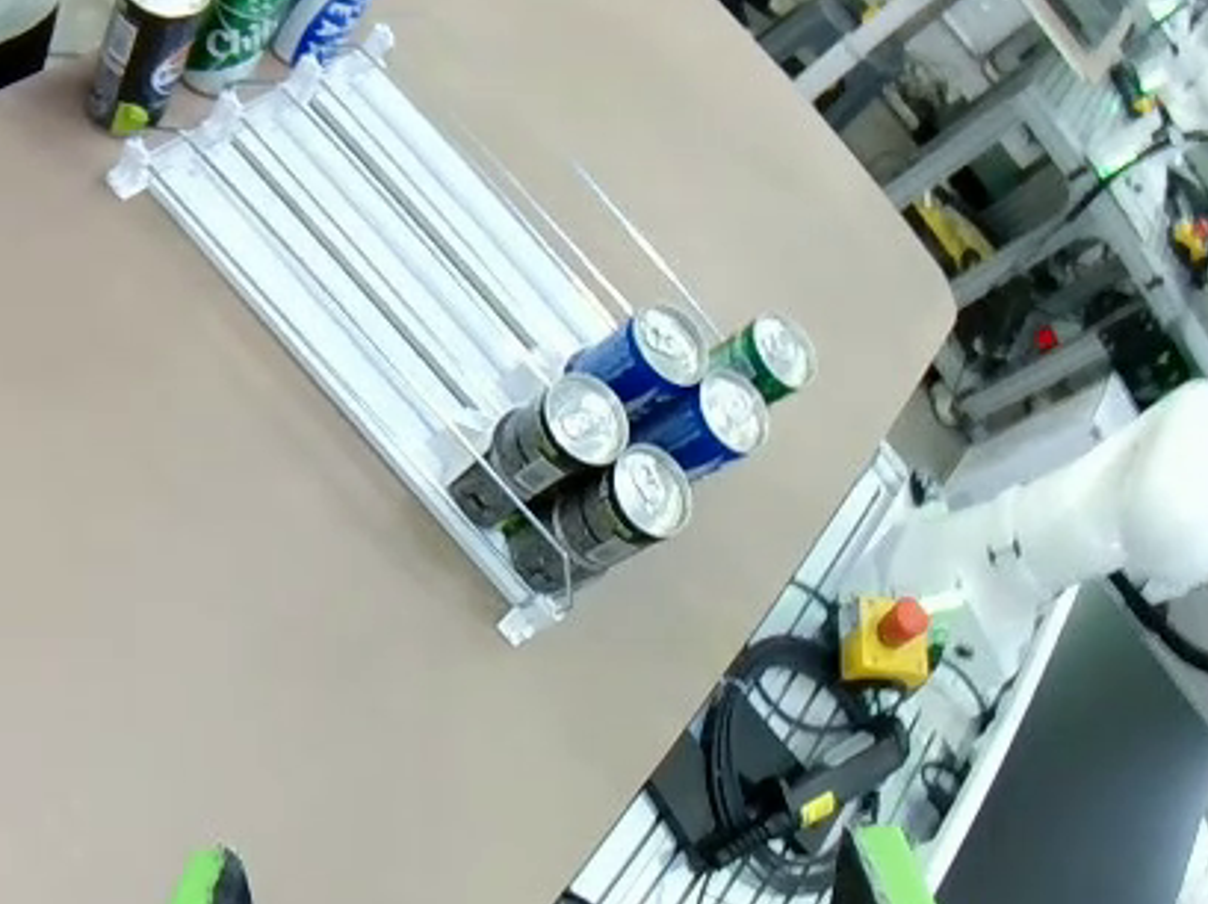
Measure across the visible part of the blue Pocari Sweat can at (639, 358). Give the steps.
Actual size ≈ 4.8 cm
Edge pixels: (619, 328), (667, 399)
Size in the image = √((667 - 619)² + (399 - 328)²) = 86 px
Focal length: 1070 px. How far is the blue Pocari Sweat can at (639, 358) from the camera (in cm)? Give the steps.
Depth = focal length · actual size / size in the image = 1070 · 4.8 / 86 = 59.7 cm
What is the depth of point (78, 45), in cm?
166.6
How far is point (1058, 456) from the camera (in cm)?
216.1
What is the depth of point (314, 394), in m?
0.625
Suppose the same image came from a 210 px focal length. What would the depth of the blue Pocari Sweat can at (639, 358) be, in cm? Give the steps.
Depth = focal length · actual size / size in the image = 210 · 4.8 / 86 = 11.7 cm
